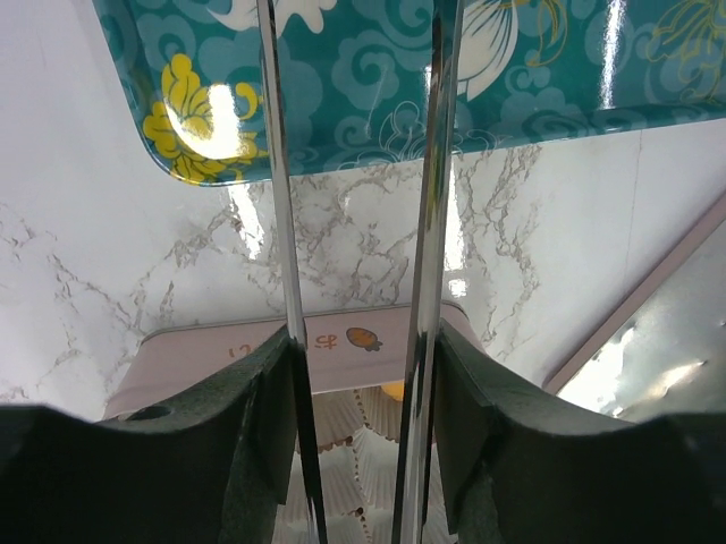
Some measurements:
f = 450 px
Subtracting the depth of the surface at <100, 278> from that of the surface at <632, 385> gives 8 cm.
Seen from the camera, the surface at <328, 389> lies at a depth of 19 cm.
Of the pair the surface at <563, 36> and the surface at <553, 398>, the one farther out is the surface at <563, 36>.
The surface at <625, 65> lies at roughly 20 cm from the camera.
The surface at <329, 170> is at a depth of 19 cm.
